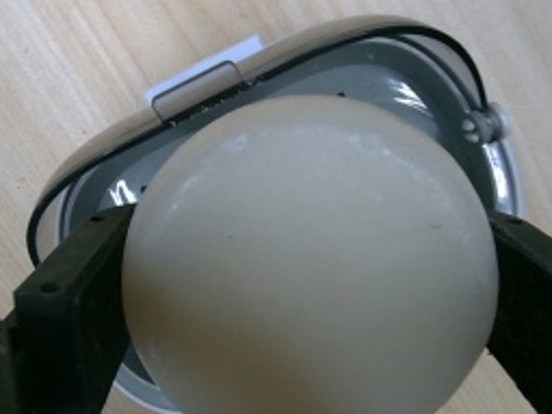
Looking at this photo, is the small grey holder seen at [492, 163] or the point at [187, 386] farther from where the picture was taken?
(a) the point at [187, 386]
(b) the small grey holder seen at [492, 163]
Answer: (b)
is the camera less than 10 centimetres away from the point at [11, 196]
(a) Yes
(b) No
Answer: (b)
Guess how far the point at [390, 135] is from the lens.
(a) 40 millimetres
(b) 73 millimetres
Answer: (b)
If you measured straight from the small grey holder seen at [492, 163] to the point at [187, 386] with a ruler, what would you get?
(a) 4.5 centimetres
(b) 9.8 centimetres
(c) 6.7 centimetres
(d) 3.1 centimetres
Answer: (b)
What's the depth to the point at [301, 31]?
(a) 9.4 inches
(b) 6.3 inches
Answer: (b)
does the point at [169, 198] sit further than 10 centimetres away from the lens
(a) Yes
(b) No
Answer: (b)
